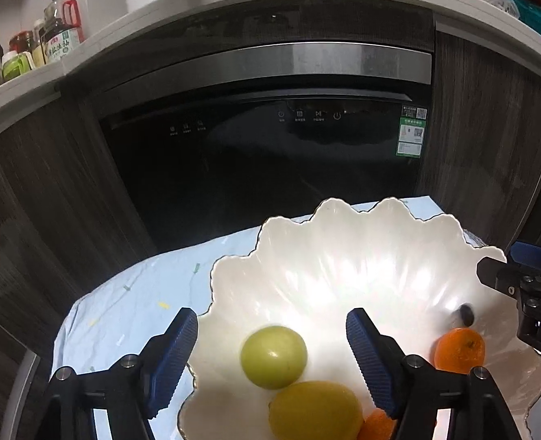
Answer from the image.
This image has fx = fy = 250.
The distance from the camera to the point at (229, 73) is 32.2 centimetres.
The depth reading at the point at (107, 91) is 34.9 centimetres.
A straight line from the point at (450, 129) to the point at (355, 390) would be 38.8 centimetres long.
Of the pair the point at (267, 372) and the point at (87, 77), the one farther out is the point at (87, 77).
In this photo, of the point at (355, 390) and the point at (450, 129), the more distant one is the point at (450, 129).
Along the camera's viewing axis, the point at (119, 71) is 32.3 centimetres out.
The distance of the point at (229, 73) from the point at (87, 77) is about 29.5 centimetres.
